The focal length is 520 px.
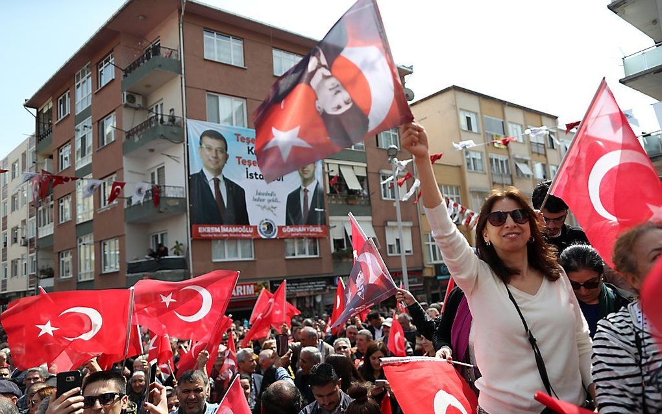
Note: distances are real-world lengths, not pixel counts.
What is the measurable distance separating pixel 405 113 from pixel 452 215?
16993 millimetres

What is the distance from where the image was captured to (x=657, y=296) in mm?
1243

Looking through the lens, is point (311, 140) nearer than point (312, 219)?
Yes

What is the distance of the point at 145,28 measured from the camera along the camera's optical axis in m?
25.3

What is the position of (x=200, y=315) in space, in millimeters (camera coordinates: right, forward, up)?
(-1567, 6188, -1295)

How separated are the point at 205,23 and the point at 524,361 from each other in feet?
81.4

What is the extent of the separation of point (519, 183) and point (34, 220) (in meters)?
36.2

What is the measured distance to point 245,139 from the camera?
79.6 ft

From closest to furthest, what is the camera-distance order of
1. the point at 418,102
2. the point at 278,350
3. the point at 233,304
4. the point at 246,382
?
the point at 246,382 < the point at 278,350 < the point at 233,304 < the point at 418,102

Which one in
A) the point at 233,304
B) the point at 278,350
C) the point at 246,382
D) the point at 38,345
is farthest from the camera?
the point at 233,304

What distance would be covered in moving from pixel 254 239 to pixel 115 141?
8.68 m

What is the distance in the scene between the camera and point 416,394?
11.0 feet

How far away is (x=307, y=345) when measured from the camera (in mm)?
8203

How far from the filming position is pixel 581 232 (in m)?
4.19

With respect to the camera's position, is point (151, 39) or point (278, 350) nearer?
point (278, 350)

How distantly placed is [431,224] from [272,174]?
103 centimetres

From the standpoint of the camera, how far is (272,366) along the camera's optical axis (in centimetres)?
689

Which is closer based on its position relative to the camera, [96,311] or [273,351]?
[96,311]

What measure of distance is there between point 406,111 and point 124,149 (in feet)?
80.4

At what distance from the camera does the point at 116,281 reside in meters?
24.7

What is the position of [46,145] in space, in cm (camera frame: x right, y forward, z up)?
(-1829, 3319, 394)

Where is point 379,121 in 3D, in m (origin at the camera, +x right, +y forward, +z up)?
(0.25, 2.71, 0.45)

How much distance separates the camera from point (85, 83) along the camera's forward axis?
2909 centimetres
